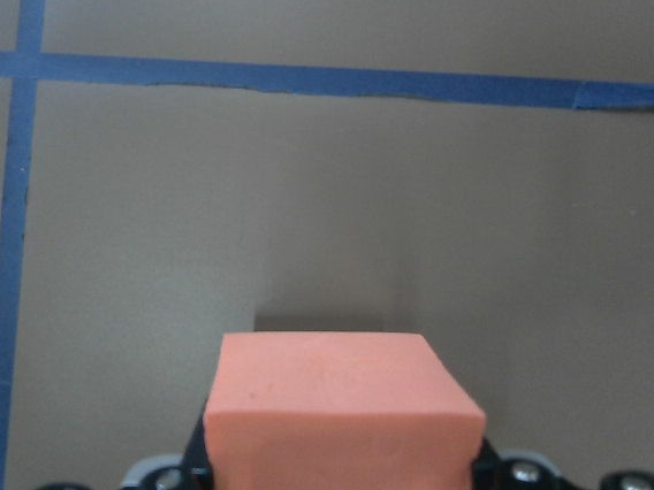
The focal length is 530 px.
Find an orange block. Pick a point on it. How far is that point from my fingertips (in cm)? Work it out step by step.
Where the fingertips would meet: at (327, 420), depth ≈ 16.0 cm
Orange block: at (320, 416), depth ≈ 11.5 cm
Forward = object depth - fingertip depth = 11.5 - 16.0 = -4.5 cm
Right of the fingertips ≈ -0.5 cm
Down from the fingertips ≈ -1.7 cm
Total distance = √(forward² + right² + down²) = √((-4.5)² + (-0.5)² + (-1.7)²) = 4.8 cm
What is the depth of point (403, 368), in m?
0.139
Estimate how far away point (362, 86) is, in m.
0.183
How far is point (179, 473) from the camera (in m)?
0.111
